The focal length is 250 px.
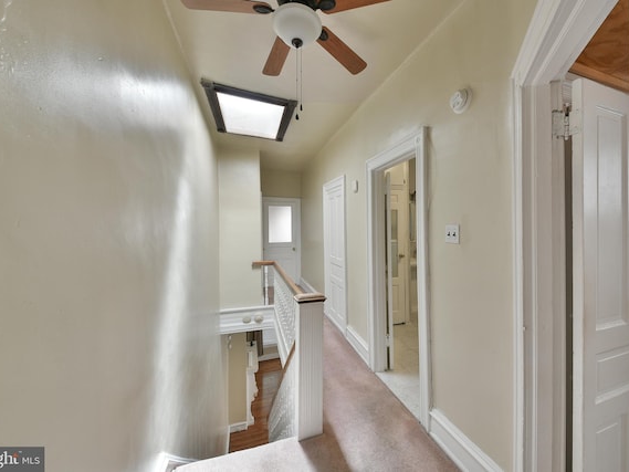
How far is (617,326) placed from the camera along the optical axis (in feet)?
3.43

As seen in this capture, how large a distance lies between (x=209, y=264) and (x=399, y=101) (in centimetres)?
268

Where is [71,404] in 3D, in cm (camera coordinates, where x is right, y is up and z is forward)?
(-67, -46, 71)

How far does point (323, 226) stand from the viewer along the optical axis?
3.88 metres

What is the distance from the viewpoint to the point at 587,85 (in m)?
0.99

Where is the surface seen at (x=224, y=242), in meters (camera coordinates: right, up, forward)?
(-1.40, -0.11, 3.99)

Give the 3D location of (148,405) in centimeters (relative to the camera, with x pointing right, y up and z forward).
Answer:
(-77, -79, 119)

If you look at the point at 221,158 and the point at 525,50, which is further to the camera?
the point at 221,158

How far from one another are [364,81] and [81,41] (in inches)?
76.5

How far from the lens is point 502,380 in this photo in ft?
3.91

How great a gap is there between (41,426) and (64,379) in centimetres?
10

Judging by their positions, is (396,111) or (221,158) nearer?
(396,111)

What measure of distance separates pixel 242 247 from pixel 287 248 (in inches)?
61.4

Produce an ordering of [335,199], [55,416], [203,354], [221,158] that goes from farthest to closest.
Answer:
[221,158] > [335,199] > [203,354] > [55,416]

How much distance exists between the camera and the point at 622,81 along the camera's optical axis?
3.91ft

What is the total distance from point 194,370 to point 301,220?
12.1 ft

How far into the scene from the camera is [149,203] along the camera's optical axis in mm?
1310

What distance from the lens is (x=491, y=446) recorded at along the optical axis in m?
1.24

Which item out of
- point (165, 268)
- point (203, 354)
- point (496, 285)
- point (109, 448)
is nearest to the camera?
point (109, 448)

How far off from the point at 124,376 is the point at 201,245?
1784 mm

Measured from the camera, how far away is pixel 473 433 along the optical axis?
1.33 m

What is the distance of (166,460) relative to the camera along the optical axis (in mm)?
1370

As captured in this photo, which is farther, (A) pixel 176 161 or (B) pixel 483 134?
(A) pixel 176 161
